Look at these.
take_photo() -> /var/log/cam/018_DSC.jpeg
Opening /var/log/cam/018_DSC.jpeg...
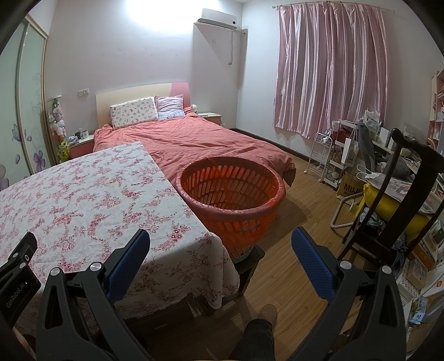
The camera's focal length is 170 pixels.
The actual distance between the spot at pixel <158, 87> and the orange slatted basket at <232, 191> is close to 8 feet.
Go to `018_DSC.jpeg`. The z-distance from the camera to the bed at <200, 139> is 5 feet.
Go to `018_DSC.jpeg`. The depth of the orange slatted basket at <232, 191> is 2 feet.
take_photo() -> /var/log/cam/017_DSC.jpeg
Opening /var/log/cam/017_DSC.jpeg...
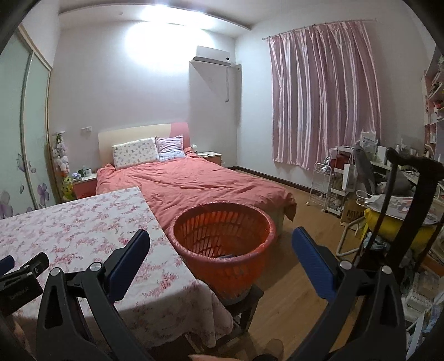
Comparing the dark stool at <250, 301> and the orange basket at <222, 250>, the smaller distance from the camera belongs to the dark stool.
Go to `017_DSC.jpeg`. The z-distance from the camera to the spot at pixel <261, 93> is 9 feet.
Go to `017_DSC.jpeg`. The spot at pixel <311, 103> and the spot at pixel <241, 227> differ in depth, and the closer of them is the spot at pixel <241, 227>.
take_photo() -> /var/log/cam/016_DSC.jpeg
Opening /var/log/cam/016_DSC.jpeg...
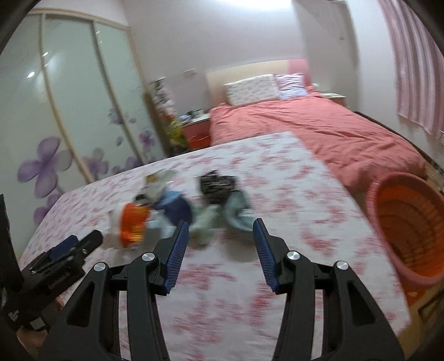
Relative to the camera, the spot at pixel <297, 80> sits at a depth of 6 feet.
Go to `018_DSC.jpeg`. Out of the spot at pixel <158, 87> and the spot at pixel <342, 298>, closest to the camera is the spot at pixel <342, 298>.
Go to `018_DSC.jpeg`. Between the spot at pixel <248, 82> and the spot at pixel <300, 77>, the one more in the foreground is the spot at pixel <300, 77>.
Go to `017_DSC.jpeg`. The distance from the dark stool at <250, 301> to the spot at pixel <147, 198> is 3 feet.
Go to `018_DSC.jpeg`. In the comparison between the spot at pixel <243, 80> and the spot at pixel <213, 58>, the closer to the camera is the spot at pixel <213, 58>.
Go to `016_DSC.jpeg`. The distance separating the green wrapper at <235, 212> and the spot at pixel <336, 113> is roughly 5 feet.
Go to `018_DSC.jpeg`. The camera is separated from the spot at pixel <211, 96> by 9 feet.
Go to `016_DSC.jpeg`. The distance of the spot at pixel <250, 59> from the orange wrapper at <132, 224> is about 8 feet.
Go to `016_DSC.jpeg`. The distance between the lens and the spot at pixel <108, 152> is 4 feet.
